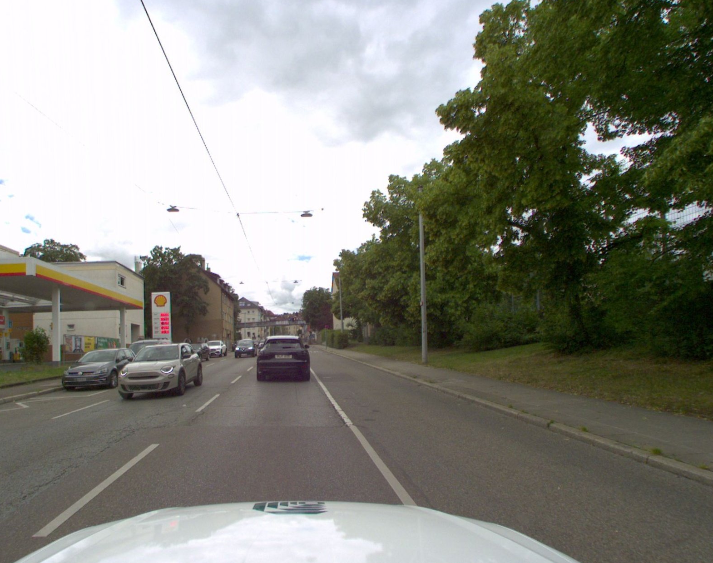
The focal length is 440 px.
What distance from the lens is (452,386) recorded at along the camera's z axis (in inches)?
496

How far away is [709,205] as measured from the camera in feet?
30.4

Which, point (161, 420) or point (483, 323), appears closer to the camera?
point (161, 420)

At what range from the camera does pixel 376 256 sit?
28.0 meters

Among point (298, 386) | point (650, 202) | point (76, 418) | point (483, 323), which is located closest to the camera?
point (76, 418)

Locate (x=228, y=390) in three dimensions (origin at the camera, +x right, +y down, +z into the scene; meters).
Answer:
(-3.92, 3.24, 12.60)

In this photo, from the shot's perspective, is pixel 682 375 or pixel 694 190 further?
pixel 682 375

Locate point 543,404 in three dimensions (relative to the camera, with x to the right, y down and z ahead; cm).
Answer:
(356, 242, 915)

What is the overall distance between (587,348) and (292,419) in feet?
35.8

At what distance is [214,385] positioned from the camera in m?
14.0

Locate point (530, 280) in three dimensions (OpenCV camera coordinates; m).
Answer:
(6.33, 0.08, 18.09)

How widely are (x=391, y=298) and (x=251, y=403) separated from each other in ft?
55.7

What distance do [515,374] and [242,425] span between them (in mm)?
9131

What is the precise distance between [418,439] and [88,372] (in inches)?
496

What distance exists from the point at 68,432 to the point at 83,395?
6710mm

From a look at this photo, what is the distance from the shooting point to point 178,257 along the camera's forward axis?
6445cm

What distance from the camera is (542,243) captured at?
15498mm

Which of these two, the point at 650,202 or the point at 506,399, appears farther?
the point at 650,202

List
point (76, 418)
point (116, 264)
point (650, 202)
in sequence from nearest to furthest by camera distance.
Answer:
point (76, 418) → point (650, 202) → point (116, 264)

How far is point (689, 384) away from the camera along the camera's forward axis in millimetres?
9516

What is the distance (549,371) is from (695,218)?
16.0 feet

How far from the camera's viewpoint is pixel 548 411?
843 cm

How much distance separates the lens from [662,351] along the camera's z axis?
40.7 feet
